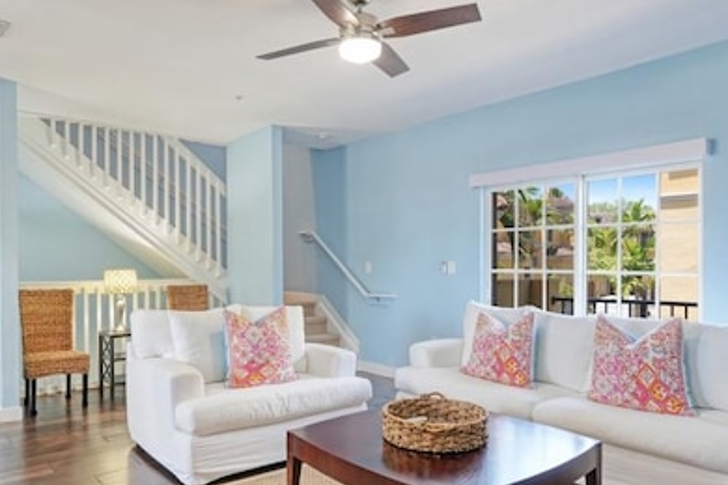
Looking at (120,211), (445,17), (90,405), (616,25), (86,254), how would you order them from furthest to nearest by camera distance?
(86,254), (120,211), (90,405), (616,25), (445,17)

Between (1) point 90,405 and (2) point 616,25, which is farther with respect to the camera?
(1) point 90,405

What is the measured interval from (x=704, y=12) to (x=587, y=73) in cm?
103

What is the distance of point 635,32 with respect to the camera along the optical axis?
11.5 ft

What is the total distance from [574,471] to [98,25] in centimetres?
323

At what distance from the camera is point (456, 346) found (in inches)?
154

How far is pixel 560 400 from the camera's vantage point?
3.01 metres

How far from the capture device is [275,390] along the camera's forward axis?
3.22m

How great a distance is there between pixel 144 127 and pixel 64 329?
2.08 metres

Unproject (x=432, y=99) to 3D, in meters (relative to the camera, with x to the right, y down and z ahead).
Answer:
(0.55, -1.16, 4.81)

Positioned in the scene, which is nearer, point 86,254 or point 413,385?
point 413,385

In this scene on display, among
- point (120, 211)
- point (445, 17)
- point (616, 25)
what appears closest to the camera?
point (445, 17)

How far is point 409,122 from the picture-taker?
5.57 m

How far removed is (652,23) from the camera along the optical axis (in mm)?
3359

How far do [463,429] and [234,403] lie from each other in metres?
1.35

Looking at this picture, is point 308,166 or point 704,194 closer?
point 704,194

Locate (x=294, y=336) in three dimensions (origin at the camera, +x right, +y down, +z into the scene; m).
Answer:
(-0.48, 0.64, 3.83)

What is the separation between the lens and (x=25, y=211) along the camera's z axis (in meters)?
6.04

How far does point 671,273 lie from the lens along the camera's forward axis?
401 cm

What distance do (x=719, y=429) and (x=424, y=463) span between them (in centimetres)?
136

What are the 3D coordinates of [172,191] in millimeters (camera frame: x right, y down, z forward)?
(-2098, -551, 6205)

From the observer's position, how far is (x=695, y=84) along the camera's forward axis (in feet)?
12.5

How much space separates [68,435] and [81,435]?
9 centimetres
